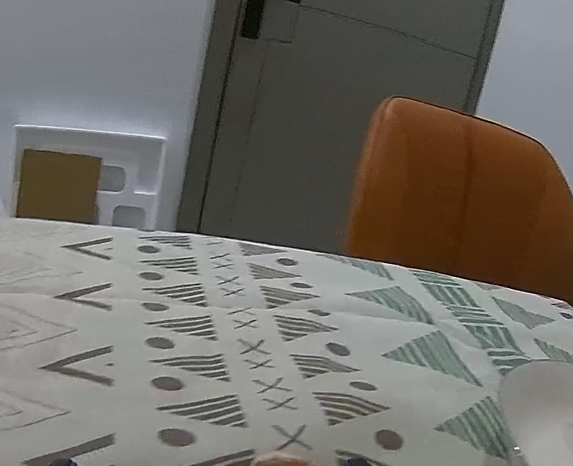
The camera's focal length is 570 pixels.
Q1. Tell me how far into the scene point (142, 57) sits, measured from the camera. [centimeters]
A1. roughly 157.1 cm

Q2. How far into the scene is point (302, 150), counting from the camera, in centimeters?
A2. roughly 175.8 cm

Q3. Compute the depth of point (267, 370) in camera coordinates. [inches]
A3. roughly 13.7 in

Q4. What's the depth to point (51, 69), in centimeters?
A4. roughly 152.2 cm

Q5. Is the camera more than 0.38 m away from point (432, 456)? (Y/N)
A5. N

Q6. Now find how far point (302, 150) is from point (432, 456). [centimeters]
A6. roughly 150.4 cm

